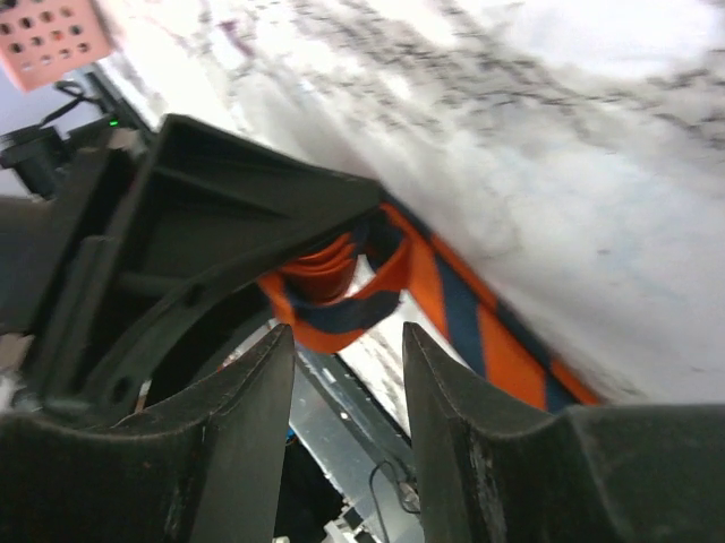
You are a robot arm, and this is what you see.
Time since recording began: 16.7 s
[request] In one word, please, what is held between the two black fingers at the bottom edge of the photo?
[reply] Nothing
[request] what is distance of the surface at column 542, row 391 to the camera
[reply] roughly 151 millimeters
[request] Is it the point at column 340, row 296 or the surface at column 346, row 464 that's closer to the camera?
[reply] the point at column 340, row 296
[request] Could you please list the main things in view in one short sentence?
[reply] I can see black gripper fingers at the bottom edge, another black mechanical device on the left, a striped orange and dark blue strip, a marbled surface and a pink item with holes.
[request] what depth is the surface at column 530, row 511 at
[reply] roughly 43 millimeters
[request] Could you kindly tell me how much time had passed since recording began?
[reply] 16.7 seconds had passed since recording began.
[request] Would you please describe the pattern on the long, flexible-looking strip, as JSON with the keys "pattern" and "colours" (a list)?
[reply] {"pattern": "striped", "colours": ["orange", "dark blue"]}
